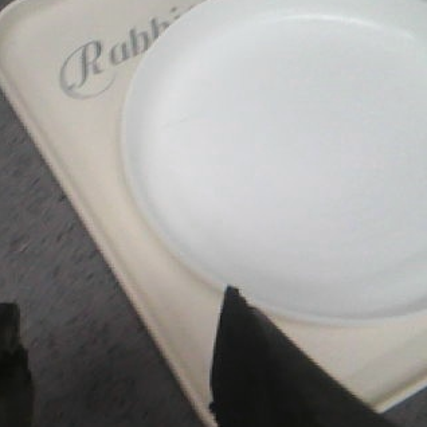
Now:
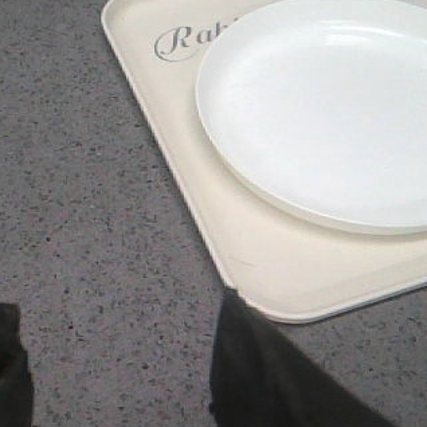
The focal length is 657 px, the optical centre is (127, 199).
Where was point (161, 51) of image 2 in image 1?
[70, 85]
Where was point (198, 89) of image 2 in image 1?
[125, 150]
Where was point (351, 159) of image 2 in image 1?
[318, 206]
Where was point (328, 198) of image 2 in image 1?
[300, 267]
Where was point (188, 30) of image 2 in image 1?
[98, 46]
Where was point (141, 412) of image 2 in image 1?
out of view
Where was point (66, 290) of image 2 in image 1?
out of view
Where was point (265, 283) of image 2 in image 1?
hidden
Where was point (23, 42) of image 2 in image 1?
out of view
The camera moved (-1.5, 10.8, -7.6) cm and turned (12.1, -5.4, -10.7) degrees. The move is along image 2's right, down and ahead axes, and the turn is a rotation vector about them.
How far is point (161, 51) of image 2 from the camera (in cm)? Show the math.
In image 1: (70, 85)
Lens distortion: small
Corrected for the turn = (70, 85) rotated by (-12.1, 5.4, 10.7) degrees = (141, 222)
Disparity in y = 222 - 51 = 171 px
Pixels from centre = 222 - 199 = 23 px
Depth = (focal length · move down - pixels from centre · move ahead) / disparity = (657 · 10.8 - 23 · (-7.6)) / 171 = (7095.6 - (-174.8)) / 171 = 7270.4 / 171 = 42.5 cm
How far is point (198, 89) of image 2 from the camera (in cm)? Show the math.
In image 1: (125, 150)
Lens distortion: small
Corrected for the turn = (125, 150) rotated by (-12.1, 5.4, 10.7) degrees = (183, 295)
Disparity in y = 295 - 89 = 206 px
Pixels from centre = 295 - 199 = 96 px
Depth = (focal length · move down - pixels from centre · move ahead) / disparity = (657 · 10.8 - 96 · (-7.6)) / 206 = (7095.6 - (-729.6)) / 206 = 7825.2 / 206 = 38.0 cm
